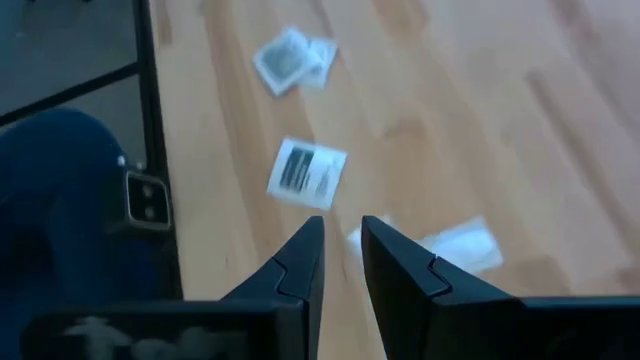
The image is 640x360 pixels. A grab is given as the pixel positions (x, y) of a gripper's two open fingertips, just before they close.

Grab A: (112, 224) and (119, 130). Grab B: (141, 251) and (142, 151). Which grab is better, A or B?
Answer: B

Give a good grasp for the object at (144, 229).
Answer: [[131, 252], [150, 157]]

